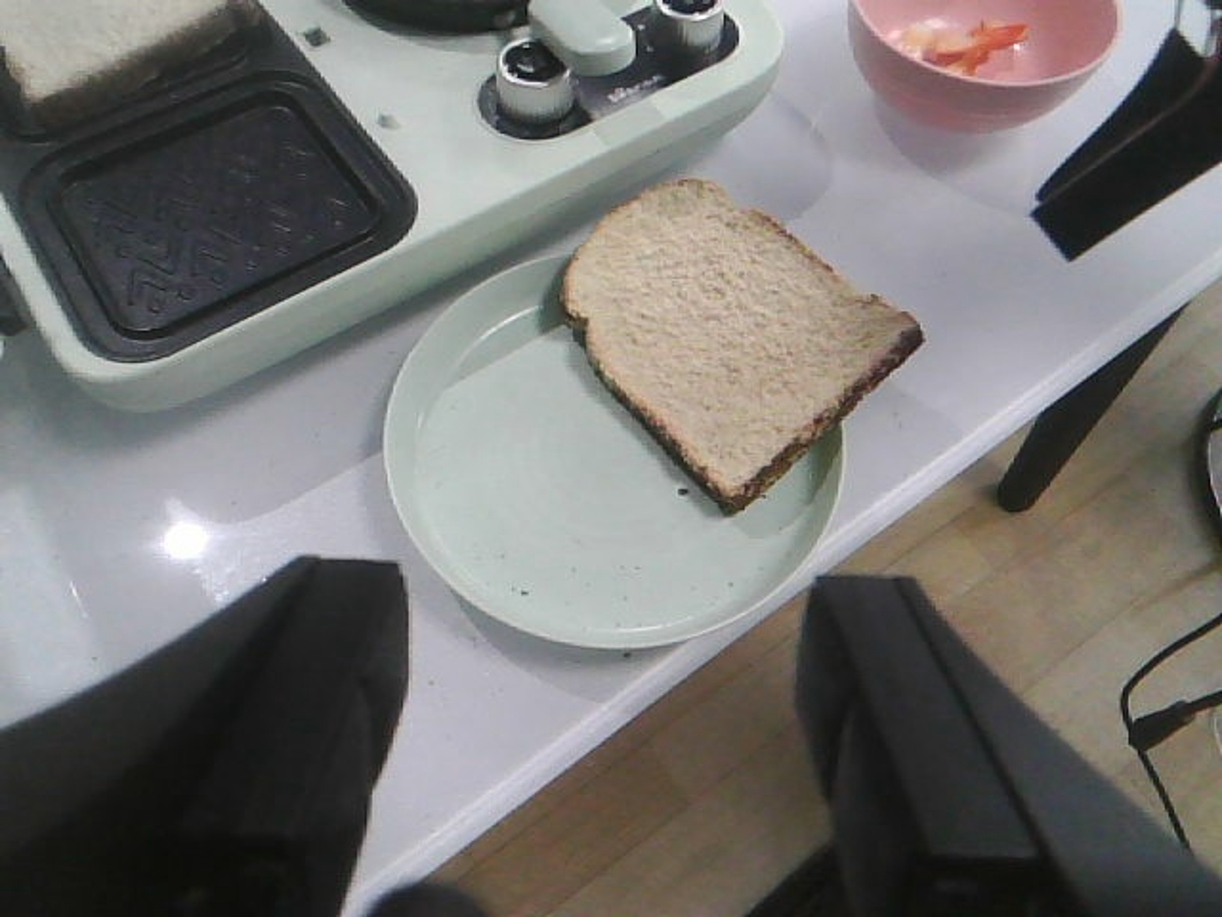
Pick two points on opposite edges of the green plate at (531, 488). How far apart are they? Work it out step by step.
Physical span ~ 17.6 cm
Edges: (407, 361), (776, 593)
Span in the image = sqrt((776 - 407)**2 + (593 - 361)**2) = 436 px
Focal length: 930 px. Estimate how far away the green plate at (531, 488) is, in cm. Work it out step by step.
Depth = focal length * physical span / span in the image = 930 * 17.6 / 436 = 37.5 cm
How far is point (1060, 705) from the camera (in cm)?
111.8
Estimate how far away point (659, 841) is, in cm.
103.1
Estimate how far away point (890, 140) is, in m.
0.499
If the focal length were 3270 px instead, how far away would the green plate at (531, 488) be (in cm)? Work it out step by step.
Depth = focal length * physical span / span in the image = 3270 * 17.6 / 436 = 132.0 cm
